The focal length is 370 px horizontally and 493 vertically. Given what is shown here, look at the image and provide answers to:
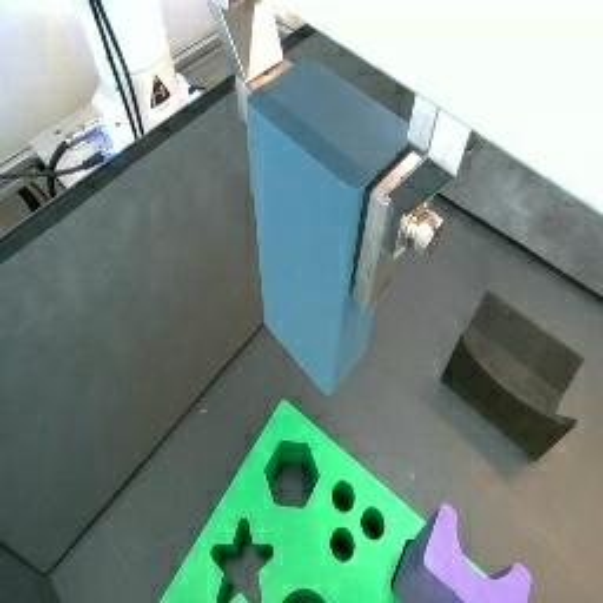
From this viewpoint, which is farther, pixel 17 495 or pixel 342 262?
pixel 17 495

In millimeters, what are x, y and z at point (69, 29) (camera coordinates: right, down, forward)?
(-447, -410, 726)

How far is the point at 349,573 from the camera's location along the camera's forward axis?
1.049ft

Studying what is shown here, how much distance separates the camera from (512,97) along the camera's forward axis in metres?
0.06

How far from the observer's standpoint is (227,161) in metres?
0.47

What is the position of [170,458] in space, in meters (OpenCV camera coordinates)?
(-0.142, 0.133, 0.421)

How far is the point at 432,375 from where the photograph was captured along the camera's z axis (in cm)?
46.2

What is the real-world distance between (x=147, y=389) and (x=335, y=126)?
36.3 cm

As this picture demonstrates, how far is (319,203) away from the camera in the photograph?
0.12 m

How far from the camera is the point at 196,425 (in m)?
0.44

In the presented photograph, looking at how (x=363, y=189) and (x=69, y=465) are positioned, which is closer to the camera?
(x=363, y=189)

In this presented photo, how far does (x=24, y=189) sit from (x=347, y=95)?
761 mm

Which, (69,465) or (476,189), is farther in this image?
(476,189)

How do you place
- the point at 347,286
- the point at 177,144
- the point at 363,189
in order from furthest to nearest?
1. the point at 177,144
2. the point at 347,286
3. the point at 363,189

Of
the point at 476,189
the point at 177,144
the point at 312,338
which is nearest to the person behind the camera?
the point at 312,338

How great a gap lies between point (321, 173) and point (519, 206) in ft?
1.79

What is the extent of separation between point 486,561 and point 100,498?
0.40 meters

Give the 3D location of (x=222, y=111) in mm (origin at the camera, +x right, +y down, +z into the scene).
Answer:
(-90, -182, 464)

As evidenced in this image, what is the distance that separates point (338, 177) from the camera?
0.362 feet

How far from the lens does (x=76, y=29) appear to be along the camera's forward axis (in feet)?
2.41

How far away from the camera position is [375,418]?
0.44 meters

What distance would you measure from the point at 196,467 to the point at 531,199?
0.54 m

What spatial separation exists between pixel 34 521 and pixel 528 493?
509 millimetres
